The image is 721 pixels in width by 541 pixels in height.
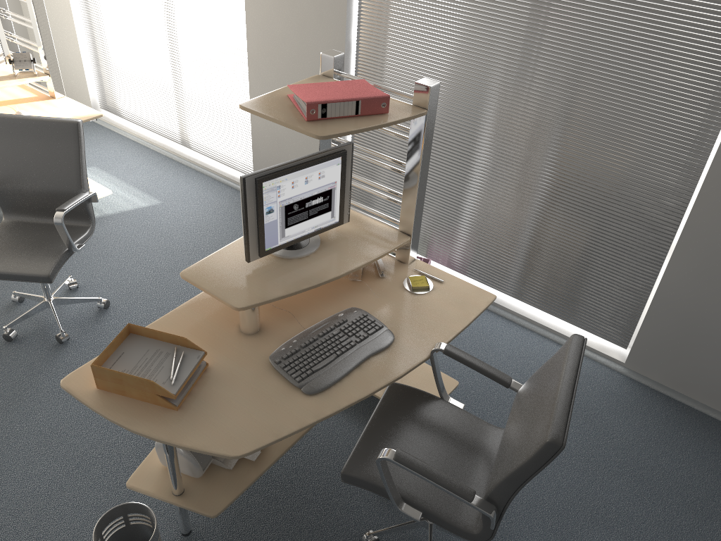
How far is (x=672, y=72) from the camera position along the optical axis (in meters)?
2.67

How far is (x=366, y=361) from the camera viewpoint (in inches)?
92.1

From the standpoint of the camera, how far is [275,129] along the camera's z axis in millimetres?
4235

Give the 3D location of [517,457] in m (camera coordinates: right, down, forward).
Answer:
(0.46, 0.55, 1.84)

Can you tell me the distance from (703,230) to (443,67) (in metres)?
1.52

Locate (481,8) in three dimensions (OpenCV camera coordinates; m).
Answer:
(0.59, -1.28, 3.05)

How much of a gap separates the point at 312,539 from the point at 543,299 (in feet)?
6.21

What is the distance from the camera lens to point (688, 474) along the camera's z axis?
9.49ft

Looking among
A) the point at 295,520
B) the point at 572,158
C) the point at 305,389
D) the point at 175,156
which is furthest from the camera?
the point at 175,156

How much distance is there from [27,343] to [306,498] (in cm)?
178

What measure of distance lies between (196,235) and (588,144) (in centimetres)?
255

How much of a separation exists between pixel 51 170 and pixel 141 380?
1.68m

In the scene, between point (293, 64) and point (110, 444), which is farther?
point (293, 64)

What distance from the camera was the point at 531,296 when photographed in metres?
3.65

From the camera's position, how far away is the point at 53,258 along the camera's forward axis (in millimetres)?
3040

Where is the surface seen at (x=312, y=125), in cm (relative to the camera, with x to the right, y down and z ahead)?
(-17, -51, 222)

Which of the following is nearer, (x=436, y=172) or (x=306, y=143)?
(x=436, y=172)

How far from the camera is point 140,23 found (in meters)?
4.71

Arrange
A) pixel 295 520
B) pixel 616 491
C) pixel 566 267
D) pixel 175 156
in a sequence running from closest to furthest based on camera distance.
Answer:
1. pixel 295 520
2. pixel 616 491
3. pixel 566 267
4. pixel 175 156

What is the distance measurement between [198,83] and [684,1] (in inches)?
129

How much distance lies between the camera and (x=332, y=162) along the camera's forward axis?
8.10 ft

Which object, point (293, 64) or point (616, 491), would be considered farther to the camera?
point (293, 64)

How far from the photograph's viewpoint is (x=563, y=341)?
3551mm
